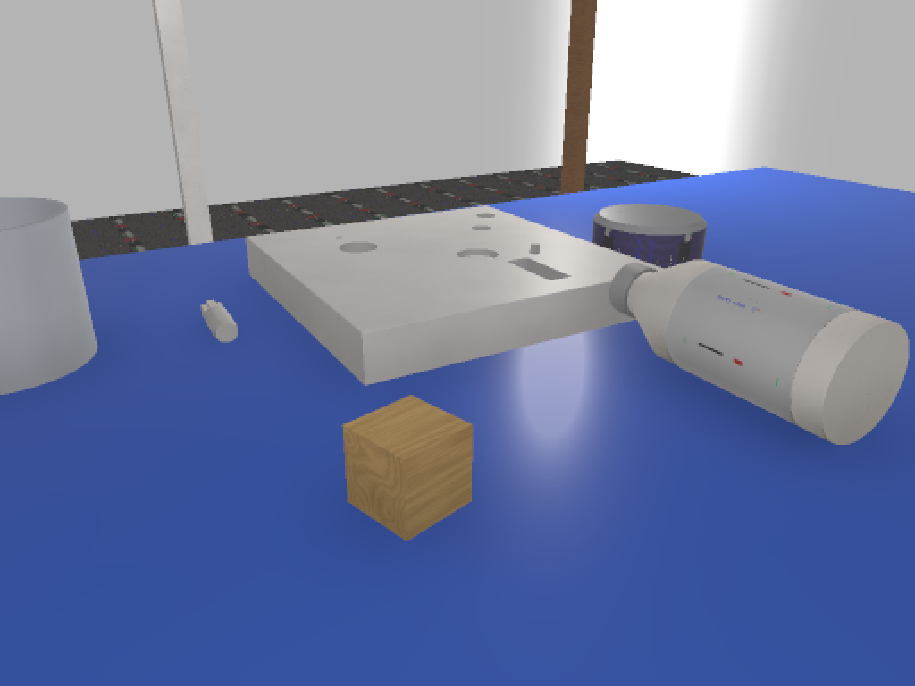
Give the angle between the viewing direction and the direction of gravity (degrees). Roughly 67 deg
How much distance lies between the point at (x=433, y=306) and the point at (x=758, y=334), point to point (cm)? Roughly 16.2cm
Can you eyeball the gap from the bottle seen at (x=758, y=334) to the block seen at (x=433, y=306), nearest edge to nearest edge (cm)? Roughly 1.2cm
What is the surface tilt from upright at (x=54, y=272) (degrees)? Roughly 0 deg
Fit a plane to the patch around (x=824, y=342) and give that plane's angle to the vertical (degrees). Roughly 46 deg
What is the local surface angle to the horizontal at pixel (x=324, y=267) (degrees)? Roughly 0 deg
